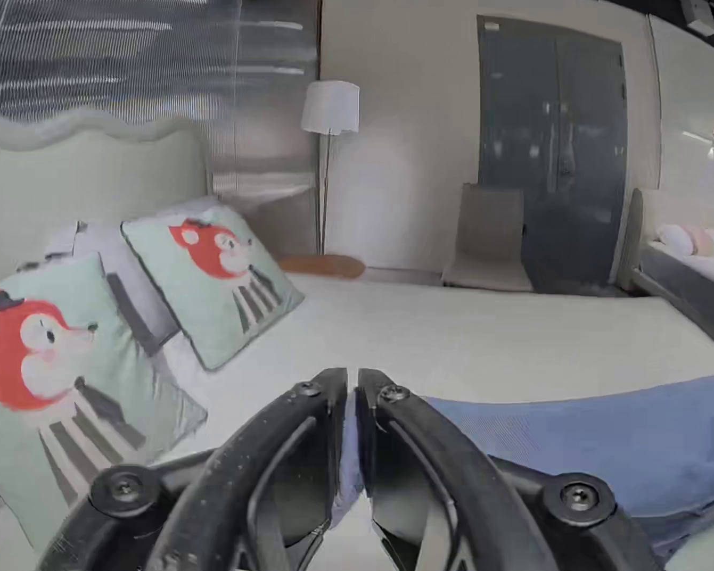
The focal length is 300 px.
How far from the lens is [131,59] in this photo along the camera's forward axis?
2.121ft

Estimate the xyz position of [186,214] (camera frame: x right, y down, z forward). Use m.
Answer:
(-0.466, -0.180, 0.723)

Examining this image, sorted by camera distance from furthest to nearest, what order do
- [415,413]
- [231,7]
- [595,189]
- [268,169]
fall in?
[595,189] → [268,169] → [231,7] → [415,413]

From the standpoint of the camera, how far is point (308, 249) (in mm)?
2407

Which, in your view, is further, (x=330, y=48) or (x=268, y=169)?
(x=330, y=48)

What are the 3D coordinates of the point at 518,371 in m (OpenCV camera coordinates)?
(0.361, 0.204, 0.609)

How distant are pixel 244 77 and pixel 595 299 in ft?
6.436

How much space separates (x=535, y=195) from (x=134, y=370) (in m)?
2.721

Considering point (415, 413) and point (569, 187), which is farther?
point (569, 187)

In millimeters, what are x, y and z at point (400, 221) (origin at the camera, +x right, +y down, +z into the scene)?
(368, -534, 2487)

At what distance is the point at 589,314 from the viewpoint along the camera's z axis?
0.807m

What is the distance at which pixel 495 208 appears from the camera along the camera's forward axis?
1546 mm

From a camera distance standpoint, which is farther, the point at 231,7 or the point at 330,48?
the point at 330,48

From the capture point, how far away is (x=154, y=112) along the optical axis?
82.9cm

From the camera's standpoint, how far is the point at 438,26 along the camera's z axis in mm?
1805

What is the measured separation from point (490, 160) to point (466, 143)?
0.241 m

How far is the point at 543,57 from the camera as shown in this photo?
1699 mm

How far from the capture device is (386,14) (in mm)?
1850

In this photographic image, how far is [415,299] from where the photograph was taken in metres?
0.972

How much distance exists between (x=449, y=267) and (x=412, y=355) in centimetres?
88.9

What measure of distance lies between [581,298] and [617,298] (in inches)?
7.57

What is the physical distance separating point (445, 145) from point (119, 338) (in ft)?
7.996

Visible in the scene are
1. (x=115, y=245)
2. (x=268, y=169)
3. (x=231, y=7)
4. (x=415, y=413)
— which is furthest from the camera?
(x=268, y=169)
